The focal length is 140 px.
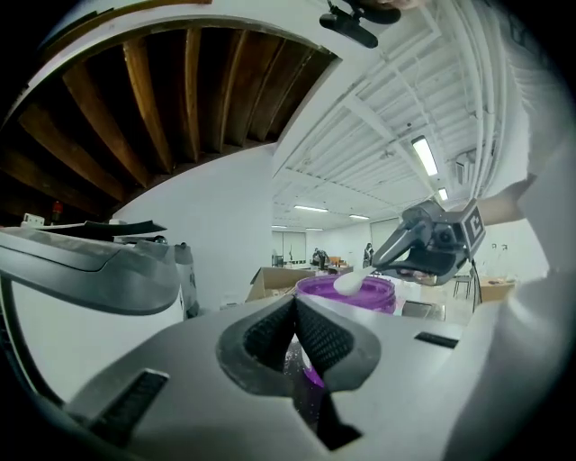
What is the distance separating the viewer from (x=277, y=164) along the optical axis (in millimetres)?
1952

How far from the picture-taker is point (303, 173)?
261.9 centimetres

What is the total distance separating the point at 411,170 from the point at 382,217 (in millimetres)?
2906

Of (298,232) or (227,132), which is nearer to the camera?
(227,132)

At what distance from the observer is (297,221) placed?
486.5 cm

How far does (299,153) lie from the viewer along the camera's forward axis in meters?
2.026

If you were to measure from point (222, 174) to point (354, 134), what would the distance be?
5.896ft

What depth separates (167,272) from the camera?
0.238 m

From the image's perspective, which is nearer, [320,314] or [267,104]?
[320,314]

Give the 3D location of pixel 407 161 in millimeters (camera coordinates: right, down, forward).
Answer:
(1885, -1092, 1650)

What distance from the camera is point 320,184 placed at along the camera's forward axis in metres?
2.934

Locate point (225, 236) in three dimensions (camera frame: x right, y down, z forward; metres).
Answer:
(-0.670, 0.074, 1.326)

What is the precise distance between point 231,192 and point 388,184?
341.0cm

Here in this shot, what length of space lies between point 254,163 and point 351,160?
171.5cm

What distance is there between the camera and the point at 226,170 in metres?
1.345

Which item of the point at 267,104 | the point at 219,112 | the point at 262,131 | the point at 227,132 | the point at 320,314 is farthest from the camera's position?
the point at 262,131

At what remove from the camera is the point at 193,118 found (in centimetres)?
69.7
